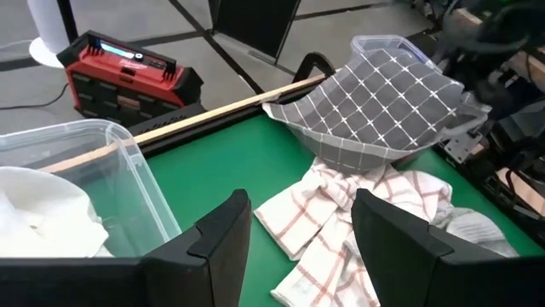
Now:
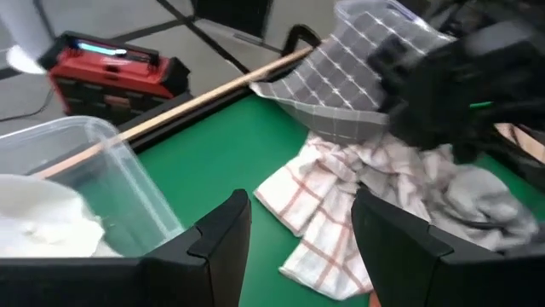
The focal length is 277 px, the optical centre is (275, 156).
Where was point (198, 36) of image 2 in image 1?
[215, 49]
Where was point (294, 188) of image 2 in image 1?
[294, 211]
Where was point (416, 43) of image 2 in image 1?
[428, 83]
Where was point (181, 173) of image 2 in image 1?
[185, 183]
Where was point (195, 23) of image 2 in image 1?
[213, 37]
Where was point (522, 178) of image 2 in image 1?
[520, 227]
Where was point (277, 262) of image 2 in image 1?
[270, 285]
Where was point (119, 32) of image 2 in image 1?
[138, 37]
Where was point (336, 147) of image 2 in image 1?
[339, 175]
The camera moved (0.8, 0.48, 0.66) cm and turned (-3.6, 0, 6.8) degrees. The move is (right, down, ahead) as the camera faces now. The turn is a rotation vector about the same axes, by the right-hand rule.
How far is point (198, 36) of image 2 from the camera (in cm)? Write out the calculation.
In image 1: (215, 49)
Lens distortion: small
With the camera's turn undone = (215, 49) rotated by (3.6, 0, -6.8) degrees = (200, 37)
Shift in x = 200 - 198 = 2 px, too small to triangulate
Depth by eye ≈ 199.8 cm
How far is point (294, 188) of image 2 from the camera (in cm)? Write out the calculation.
In image 1: (294, 211)
Lens distortion: small
With the camera's turn undone = (294, 211) rotated by (3.6, 0, -6.8) degrees = (299, 191)
Shift in x = 299 - 294 = 5 px, too small to triangulate
Depth by eye ≈ 38.2 cm
